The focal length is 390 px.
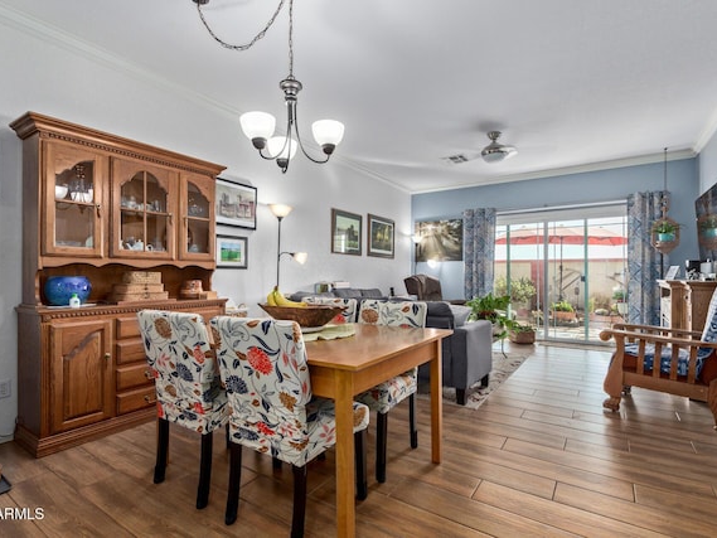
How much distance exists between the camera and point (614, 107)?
12.8ft

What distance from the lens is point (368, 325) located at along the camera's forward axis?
2.61m

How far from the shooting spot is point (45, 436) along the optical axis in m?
2.31

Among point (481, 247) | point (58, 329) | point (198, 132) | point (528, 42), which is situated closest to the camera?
point (58, 329)

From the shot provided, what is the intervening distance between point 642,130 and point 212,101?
15.6ft

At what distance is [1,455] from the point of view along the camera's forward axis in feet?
7.63

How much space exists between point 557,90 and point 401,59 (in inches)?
61.1

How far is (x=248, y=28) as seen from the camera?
263cm

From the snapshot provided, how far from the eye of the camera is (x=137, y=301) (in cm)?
278

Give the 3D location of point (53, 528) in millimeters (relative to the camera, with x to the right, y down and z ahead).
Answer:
(-1318, 1121, 1677)

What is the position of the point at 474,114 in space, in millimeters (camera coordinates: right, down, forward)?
(1203, -1610, 4042)

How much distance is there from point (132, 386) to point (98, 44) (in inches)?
97.8

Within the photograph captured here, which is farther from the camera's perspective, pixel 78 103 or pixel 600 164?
pixel 600 164

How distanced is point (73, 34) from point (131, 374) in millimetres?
2412

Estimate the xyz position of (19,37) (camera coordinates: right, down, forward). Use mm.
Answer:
(-2225, -1521, 2546)

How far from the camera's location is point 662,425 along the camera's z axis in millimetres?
2836

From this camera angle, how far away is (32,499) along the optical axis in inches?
74.0

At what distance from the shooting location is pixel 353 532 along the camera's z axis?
1558 mm

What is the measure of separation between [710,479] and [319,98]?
12.8ft

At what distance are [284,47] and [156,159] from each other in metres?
1.26

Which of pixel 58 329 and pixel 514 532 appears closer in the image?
pixel 514 532

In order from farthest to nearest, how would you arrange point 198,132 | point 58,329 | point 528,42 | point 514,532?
point 198,132
point 528,42
point 58,329
point 514,532
